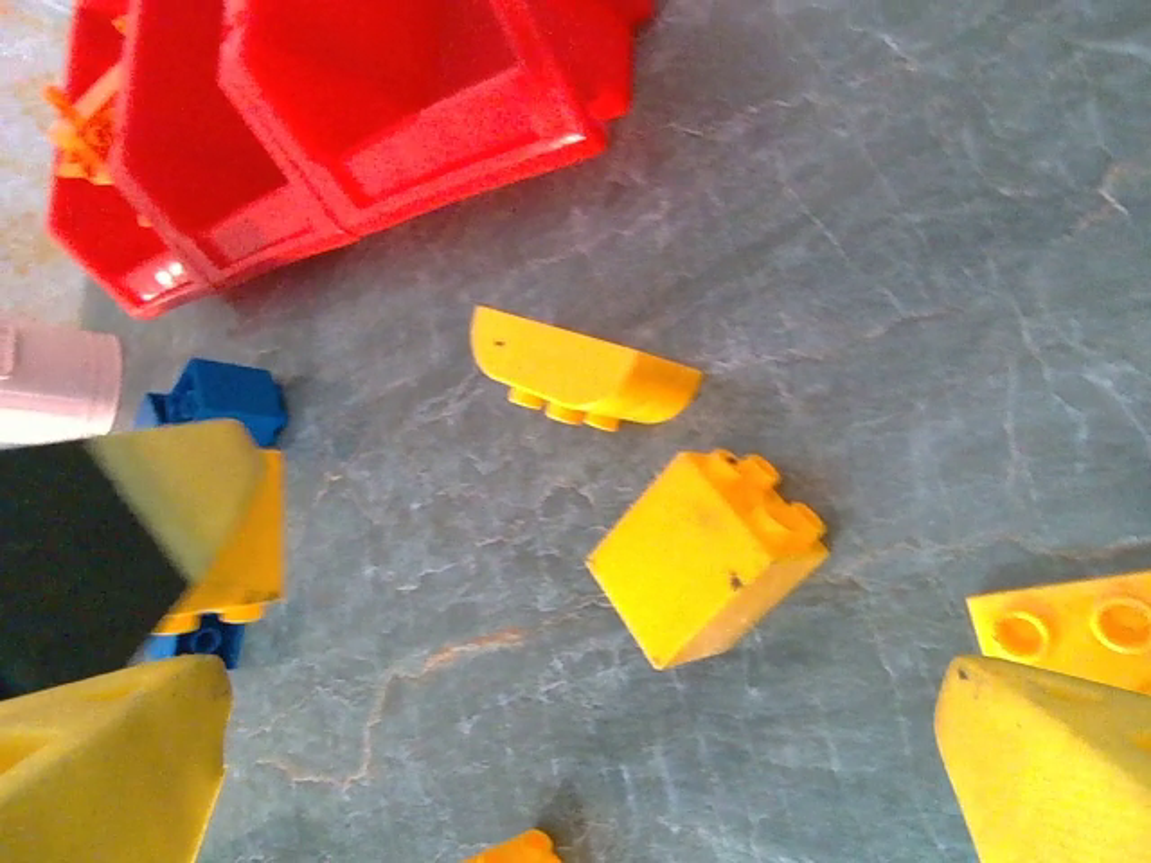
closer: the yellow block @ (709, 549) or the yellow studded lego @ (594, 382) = the yellow block
